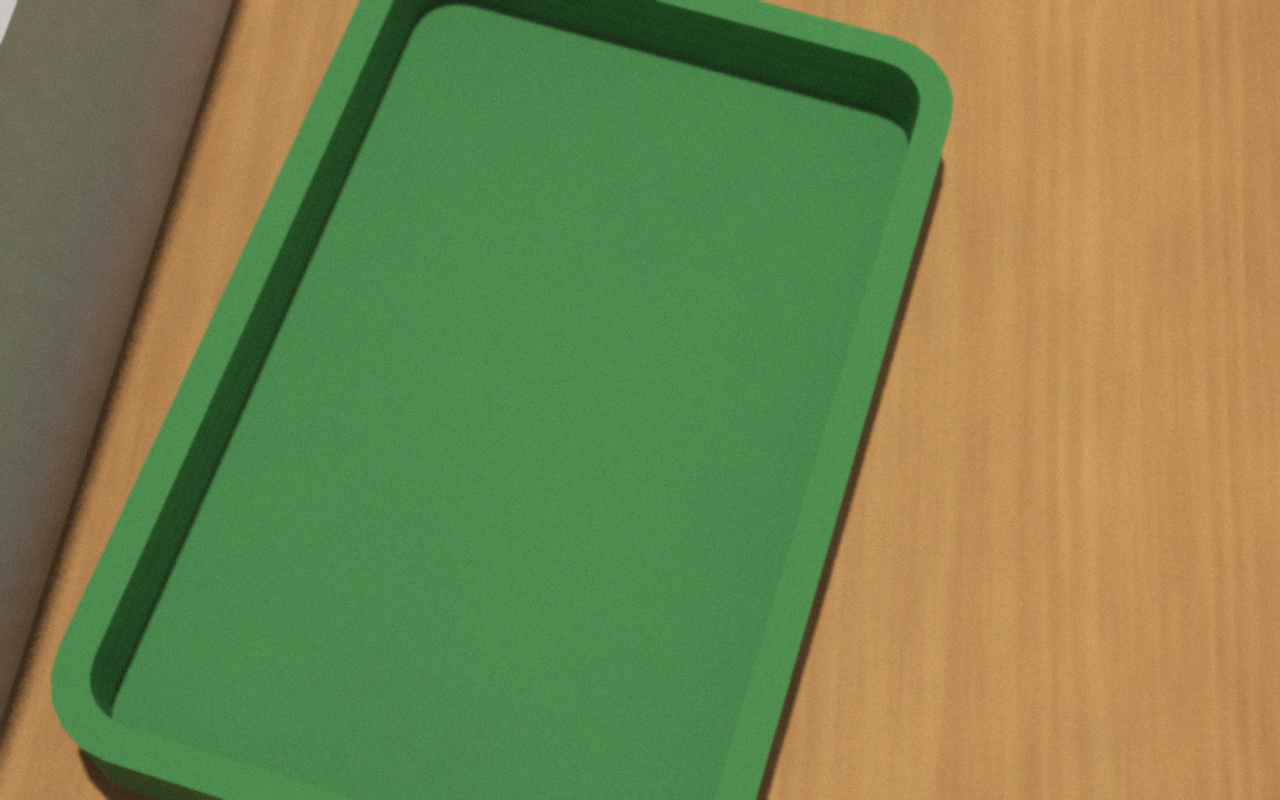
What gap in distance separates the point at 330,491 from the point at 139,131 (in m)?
0.065

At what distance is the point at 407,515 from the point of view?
29.5 cm

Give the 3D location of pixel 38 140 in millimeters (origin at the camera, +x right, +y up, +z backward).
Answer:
(-82, 35, -262)

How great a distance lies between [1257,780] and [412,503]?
0.133 meters

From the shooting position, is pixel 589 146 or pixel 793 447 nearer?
pixel 793 447

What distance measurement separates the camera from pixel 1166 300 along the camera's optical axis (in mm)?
317

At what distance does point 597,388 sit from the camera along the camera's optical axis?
0.305 metres

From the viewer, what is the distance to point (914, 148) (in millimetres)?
309

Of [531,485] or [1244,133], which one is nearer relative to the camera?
[531,485]

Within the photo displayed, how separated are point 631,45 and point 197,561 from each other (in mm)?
116

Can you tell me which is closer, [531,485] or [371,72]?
[531,485]

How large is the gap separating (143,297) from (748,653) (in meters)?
0.115

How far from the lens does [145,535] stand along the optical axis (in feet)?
0.912

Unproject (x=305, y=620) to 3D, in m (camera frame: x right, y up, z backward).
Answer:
(-0.050, -0.033, -0.287)

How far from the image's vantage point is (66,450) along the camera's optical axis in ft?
0.958

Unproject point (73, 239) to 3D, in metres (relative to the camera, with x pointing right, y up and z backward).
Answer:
(-0.083, 0.023, -0.281)

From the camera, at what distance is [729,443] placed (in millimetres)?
301

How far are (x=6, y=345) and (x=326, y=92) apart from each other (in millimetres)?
75

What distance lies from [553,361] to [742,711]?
2.71 inches

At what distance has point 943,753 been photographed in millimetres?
284

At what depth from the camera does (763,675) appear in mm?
271
